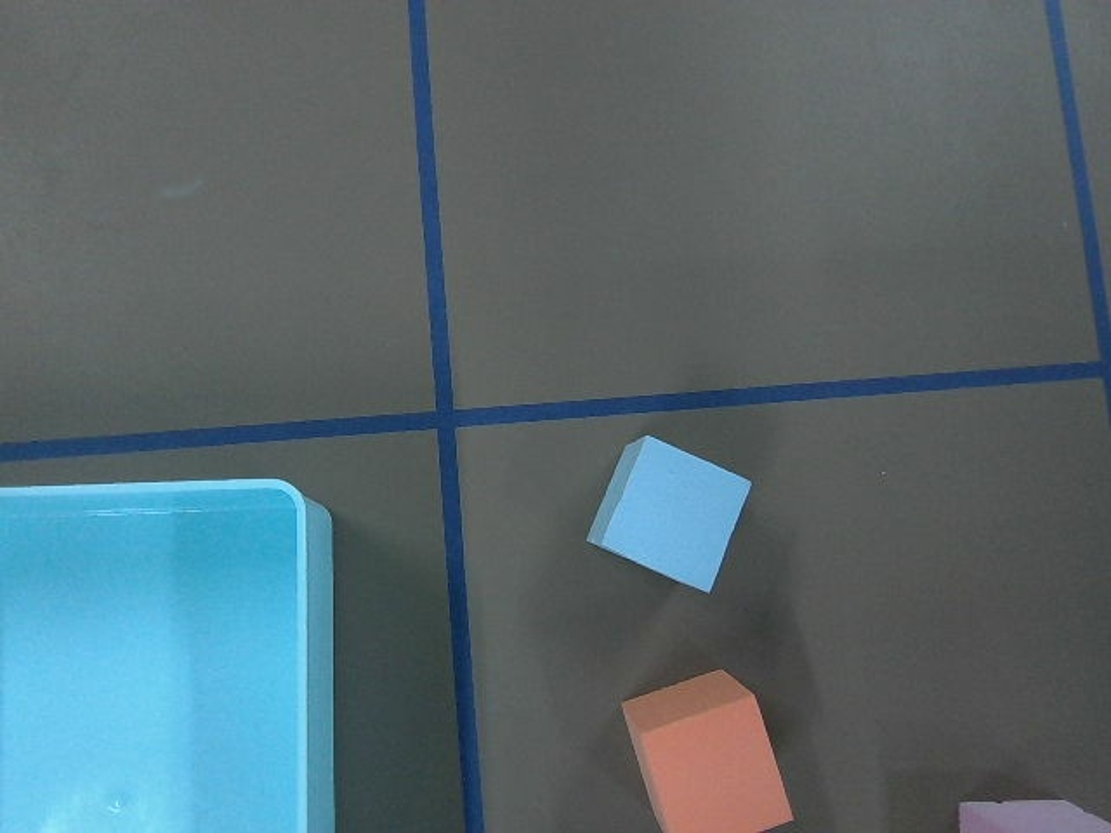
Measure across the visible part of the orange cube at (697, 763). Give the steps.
Actual size ≈ 6.3 cm
Edges: (646, 780), (770, 741)
Apparent size = √((770 - 646)² + (780 - 741)²) = 130 px
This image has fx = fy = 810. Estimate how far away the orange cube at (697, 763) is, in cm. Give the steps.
Depth = focal length · actual size / apparent size = 810 · 6.3 / 130 = 39.3 cm
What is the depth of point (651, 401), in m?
0.465
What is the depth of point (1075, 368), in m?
0.483
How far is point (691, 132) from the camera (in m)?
0.483
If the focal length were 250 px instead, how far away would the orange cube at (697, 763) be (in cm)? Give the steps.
Depth = focal length · actual size / apparent size = 250 · 6.3 / 130 = 12.1 cm
